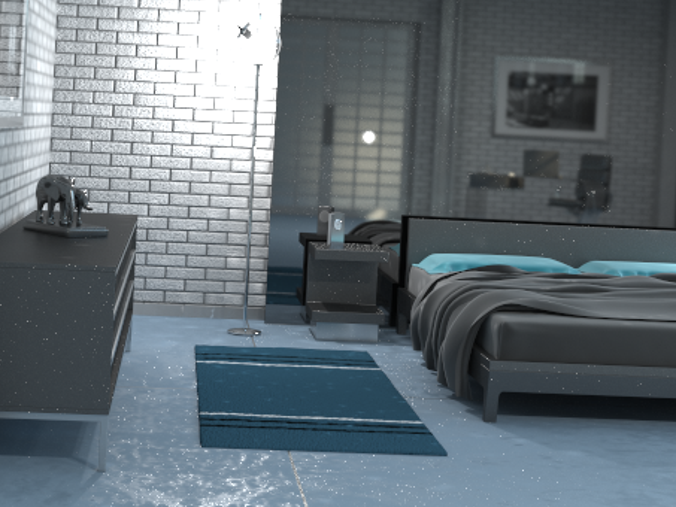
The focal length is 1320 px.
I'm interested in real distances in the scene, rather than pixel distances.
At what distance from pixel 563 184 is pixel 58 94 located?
301 cm

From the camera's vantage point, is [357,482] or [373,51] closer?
[357,482]

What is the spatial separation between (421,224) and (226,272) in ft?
3.90

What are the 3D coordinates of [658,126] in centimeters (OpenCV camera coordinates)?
(189, -76, 790)

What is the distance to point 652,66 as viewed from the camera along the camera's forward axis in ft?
25.8

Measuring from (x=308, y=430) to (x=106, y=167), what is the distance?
3061 mm

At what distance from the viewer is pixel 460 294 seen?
6163 mm

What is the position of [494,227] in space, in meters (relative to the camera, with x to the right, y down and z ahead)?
(0.90, -0.16, 7.70)

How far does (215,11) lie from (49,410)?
383 centimetres

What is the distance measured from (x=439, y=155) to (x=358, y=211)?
1.88 ft

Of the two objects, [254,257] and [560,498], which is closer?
[560,498]

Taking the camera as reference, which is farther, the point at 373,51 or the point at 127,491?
the point at 373,51

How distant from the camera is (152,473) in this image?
4446 millimetres

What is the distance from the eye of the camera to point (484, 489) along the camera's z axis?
178 inches

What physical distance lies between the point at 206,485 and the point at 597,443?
1.71 meters

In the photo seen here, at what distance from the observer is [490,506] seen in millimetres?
4335

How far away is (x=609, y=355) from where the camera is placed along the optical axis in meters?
5.58

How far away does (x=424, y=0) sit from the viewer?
7.66 meters

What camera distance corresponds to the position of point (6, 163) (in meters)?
5.73

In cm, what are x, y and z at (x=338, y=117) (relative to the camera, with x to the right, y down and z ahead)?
(0, -79, 767)

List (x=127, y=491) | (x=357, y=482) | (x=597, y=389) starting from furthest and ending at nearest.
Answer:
(x=597, y=389) → (x=357, y=482) → (x=127, y=491)

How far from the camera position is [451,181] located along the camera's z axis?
778 centimetres

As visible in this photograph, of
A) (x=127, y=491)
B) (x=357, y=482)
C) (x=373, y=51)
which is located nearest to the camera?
(x=127, y=491)
